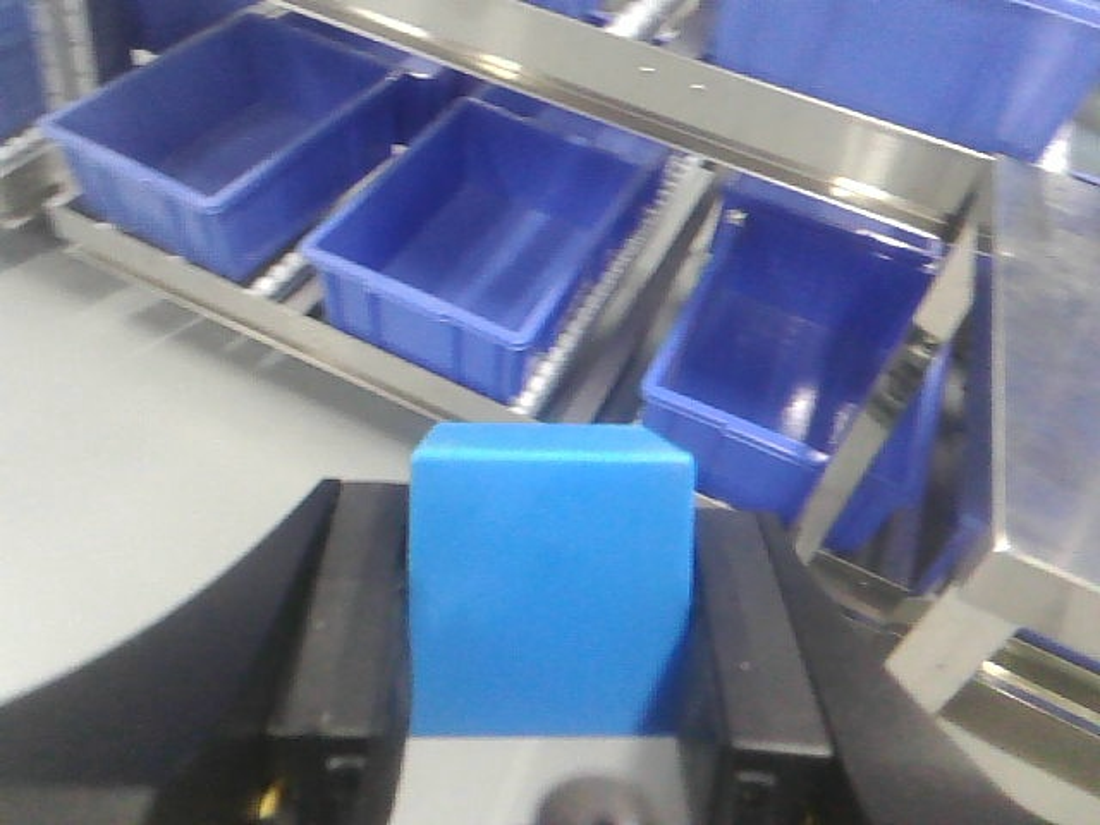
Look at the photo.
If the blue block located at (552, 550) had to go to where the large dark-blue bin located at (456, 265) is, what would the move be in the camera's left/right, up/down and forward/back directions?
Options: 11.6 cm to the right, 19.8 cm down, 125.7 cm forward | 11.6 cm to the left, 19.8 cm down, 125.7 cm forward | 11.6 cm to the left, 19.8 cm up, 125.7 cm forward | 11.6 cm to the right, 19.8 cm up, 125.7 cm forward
11.6 cm to the left, 19.8 cm up, 125.7 cm forward
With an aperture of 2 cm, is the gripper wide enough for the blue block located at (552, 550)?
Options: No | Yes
No
